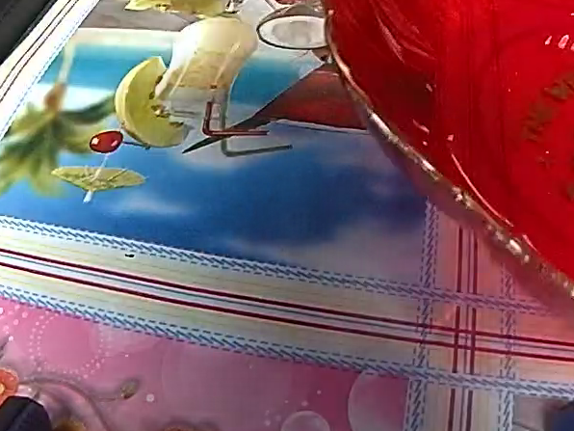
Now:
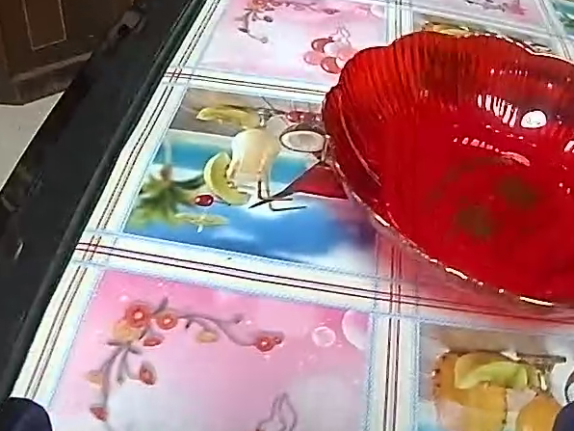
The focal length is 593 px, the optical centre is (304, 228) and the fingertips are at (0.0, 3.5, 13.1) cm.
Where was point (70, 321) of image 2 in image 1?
out of view
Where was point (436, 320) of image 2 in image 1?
[545, 388]
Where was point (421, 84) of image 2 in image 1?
out of view
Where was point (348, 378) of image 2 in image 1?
out of view
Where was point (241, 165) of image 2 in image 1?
[182, 76]
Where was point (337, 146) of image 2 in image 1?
[349, 29]
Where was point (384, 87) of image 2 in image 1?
out of view
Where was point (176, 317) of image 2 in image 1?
[16, 383]
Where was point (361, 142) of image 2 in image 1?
[394, 19]
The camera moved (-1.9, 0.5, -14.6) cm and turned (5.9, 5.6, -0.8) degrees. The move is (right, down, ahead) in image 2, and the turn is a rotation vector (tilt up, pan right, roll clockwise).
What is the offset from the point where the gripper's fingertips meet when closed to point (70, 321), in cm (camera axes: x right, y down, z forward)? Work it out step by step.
In image 1: out of view, so can't triangulate
Depth ≈ 24.3 cm
Right of the camera ≈ -10.2 cm
Down from the camera ≈ 4.1 cm
From the fingertips = (right, down, depth) - fingertips = (-10.2, 4.1, 24.3) - (0.0, 3.5, 13.1) = (-10.2, 0.6, 11.2) cm
Would the fingertips close on that exact spot? no
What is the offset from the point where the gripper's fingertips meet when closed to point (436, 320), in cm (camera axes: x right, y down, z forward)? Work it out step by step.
In image 1: (545, 388)
Lens distortion: large, but it has little effect on this depth
Corrected for the turn = (545, 388) rotated by (-5.9, -5.6, 0.8) degrees = (484, 452)
Shift in y = 452 - 320 = 132 px
Pixels from centre = 452 - 228 = 224 px
Depth = (focal length · move down - pixels from centre · move ahead) / shift = (593 · 0.5 - 224 · (-14.6)) / 132 = (296.5 - (-3270.4)) / 132 = 3566.9 / 132 = 27.0 cm
Right of the camera ≈ 6.2 cm
Down from the camera ≈ 4.3 cm
From the fingertips = (right, down, depth) - fingertips = (6.2, 4.3, 27.0) - (0.0, 3.5, 13.1) = (6.2, 0.8, 13.9) cm
Would the fingertips close on that exact spot? no
